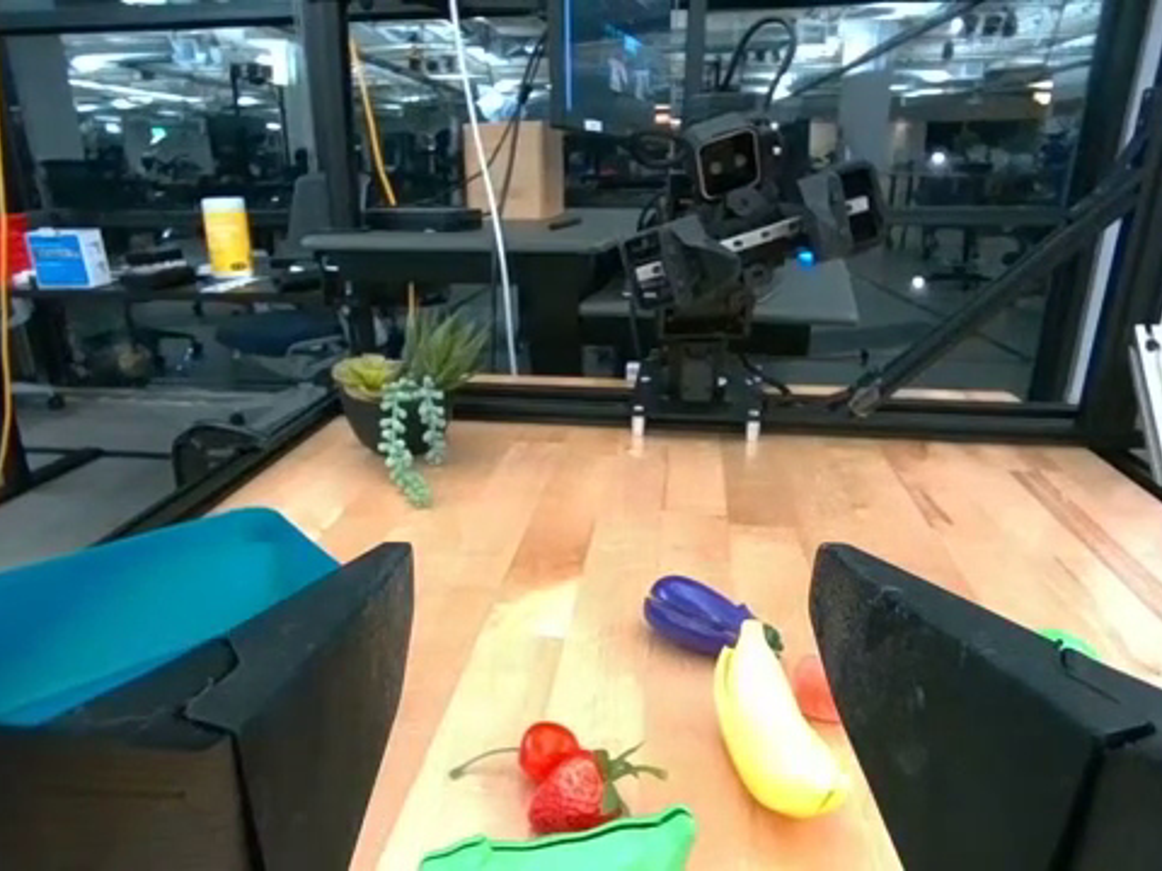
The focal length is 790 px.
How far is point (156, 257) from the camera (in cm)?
225.0
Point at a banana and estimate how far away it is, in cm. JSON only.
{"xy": [771, 729], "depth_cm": 30.6}
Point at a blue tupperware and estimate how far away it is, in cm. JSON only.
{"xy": [56, 620], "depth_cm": 38.1}
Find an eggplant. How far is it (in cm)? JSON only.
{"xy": [698, 615], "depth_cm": 39.9}
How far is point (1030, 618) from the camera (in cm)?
43.6
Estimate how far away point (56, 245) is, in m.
1.998
